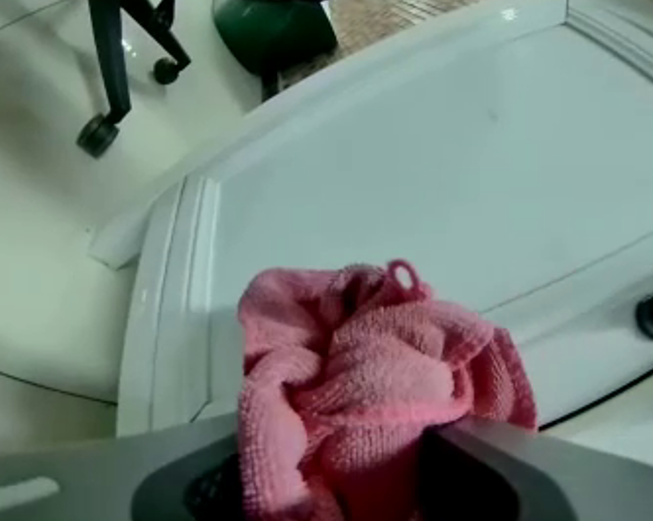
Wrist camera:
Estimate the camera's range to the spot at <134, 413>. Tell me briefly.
The spot at <134, 413> lies at roughly 6.9 in from the camera.
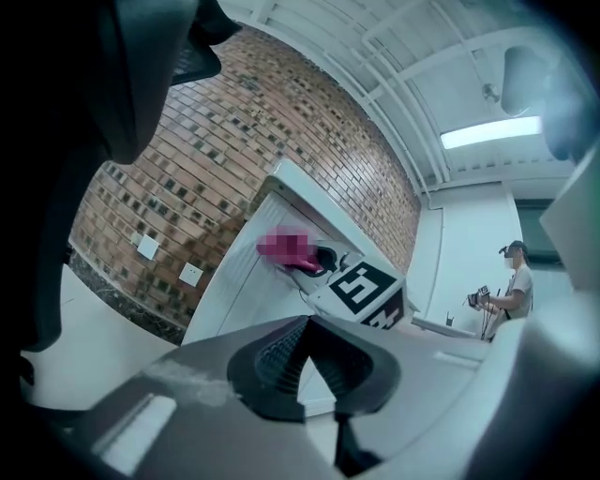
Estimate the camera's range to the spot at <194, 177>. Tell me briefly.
The spot at <194, 177> lies at roughly 21.4 in from the camera.
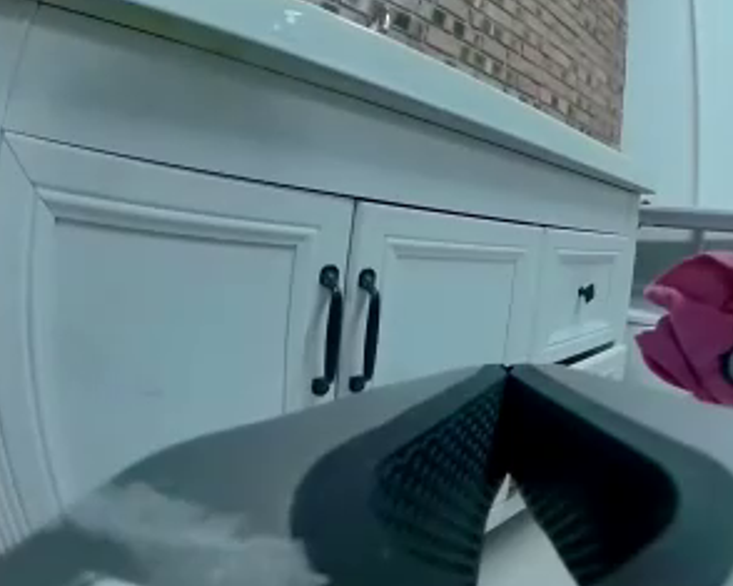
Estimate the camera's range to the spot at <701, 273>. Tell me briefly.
The spot at <701, 273> lies at roughly 5.9 in from the camera.
